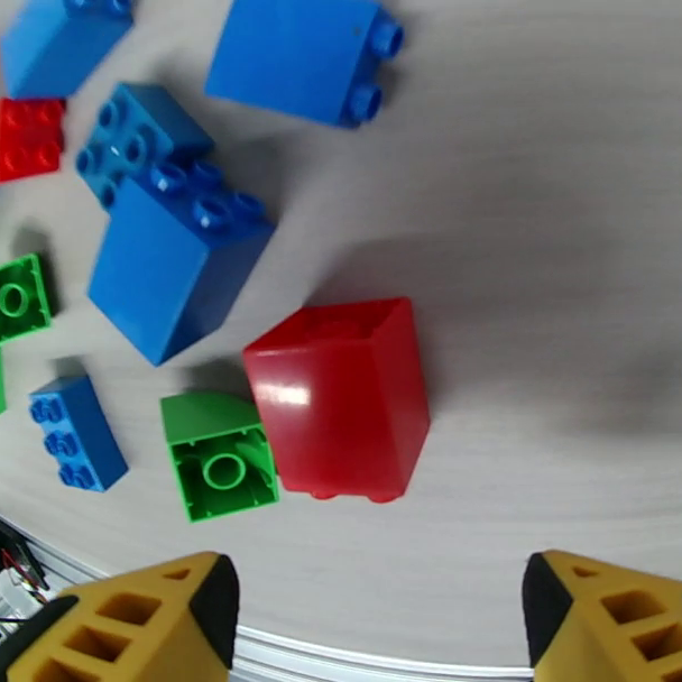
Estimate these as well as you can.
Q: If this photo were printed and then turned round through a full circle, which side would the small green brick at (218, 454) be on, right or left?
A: Left.
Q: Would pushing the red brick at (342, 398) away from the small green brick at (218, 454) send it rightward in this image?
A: Yes.
